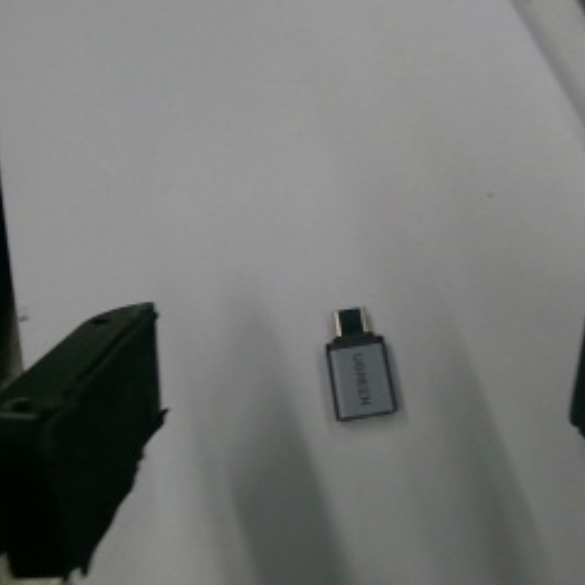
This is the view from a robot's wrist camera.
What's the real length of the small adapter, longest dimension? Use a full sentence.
Judging from the image, the small adapter is about 1.0 in long.
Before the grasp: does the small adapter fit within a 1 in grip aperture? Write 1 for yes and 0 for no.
1
